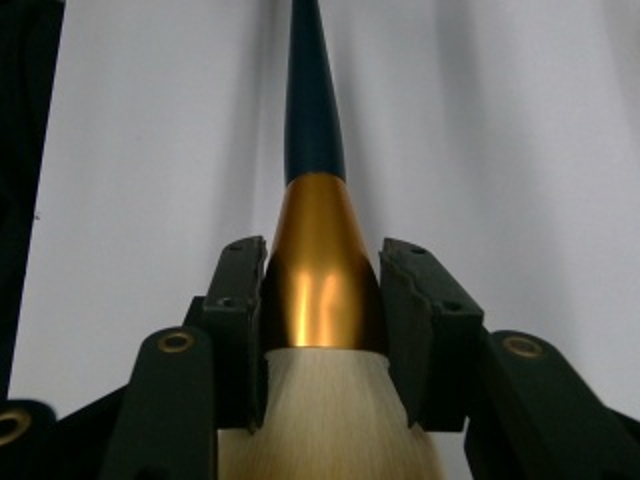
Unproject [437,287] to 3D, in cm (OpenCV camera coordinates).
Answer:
(2.0, 0.8, 7.9)

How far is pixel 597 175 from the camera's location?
0.22 m

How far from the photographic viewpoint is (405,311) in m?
0.08

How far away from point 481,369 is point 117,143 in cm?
18.9

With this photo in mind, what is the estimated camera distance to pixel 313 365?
7.4 centimetres

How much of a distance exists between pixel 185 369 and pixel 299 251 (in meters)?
0.04

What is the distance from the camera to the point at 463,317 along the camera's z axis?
7.0cm

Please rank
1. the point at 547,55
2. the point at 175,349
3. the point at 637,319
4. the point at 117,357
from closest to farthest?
the point at 175,349 → the point at 117,357 → the point at 637,319 → the point at 547,55

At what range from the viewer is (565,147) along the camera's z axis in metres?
0.22

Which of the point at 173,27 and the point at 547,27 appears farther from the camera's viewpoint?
the point at 547,27

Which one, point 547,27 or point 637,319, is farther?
point 547,27

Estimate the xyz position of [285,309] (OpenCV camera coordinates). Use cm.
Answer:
(-0.7, 1.3, 8.3)

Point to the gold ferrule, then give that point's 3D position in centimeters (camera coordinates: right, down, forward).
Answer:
(319, 287), at (0.0, 0.9, 8.4)

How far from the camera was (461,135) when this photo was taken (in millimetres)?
219

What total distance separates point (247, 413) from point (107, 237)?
0.15 meters

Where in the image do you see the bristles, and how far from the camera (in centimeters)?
[327,415], 6.8 centimeters

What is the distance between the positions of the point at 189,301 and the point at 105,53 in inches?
5.31

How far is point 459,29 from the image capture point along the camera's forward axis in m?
0.23

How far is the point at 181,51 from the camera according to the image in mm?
214
